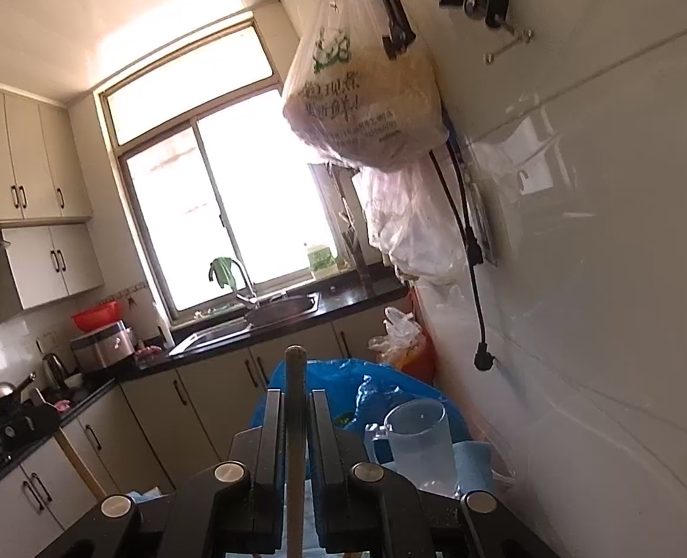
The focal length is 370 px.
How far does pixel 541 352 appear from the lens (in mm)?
429

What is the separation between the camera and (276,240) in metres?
2.072

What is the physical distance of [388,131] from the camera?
0.453 meters

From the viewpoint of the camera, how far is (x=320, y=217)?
6.732 ft

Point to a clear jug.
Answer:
[419, 444]

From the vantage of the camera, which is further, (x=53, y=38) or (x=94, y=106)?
(x=94, y=106)

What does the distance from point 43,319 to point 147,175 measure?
1.120m

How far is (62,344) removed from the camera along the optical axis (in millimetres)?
1697

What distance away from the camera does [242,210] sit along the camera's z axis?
2043 millimetres

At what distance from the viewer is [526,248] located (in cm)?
40.4

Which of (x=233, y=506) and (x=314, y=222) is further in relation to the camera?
(x=314, y=222)

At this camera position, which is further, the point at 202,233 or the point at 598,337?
the point at 202,233

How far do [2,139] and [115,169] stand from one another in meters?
0.818

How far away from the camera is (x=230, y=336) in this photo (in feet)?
5.111

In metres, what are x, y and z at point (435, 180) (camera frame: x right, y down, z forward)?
(0.159, -0.166, 0.589)

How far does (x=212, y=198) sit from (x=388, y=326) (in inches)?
54.18

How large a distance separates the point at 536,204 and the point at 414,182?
0.296 m

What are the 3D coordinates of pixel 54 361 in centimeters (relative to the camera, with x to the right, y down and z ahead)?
(-153.5, 42.2, 147.3)
